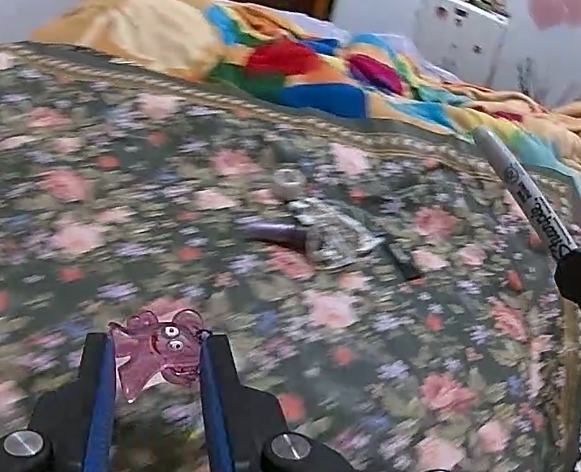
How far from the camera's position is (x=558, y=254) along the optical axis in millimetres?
184

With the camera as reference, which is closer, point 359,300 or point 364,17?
point 359,300

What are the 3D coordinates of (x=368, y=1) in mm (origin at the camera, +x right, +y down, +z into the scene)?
(402, -1037, 2064)

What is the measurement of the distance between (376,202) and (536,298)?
0.828ft

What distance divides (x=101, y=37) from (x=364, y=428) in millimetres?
688

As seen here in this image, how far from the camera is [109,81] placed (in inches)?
25.96

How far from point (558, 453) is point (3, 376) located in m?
0.551

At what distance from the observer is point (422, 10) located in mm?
1769

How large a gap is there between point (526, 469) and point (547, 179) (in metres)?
0.439

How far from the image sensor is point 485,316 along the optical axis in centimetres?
53.8

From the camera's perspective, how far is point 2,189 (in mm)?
472

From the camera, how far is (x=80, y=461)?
71 millimetres

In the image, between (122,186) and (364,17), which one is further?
(364,17)

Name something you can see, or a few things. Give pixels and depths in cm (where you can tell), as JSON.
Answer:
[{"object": "floral bedspread", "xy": [78, 223], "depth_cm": 48.2}, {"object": "marker", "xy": [535, 209], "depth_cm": 19.6}, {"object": "tangled white cable", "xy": [329, 233]}, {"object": "colourful quilt", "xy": [321, 60], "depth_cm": 82.1}, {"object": "black stick", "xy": [398, 258], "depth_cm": 57.4}, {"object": "small pink charm", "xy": [155, 352]}]

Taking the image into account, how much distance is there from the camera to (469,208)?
25.40 inches

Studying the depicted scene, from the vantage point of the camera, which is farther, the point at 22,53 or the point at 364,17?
the point at 364,17

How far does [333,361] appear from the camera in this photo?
43.8 centimetres

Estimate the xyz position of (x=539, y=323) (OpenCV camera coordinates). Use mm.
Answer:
(323, 107, 572)
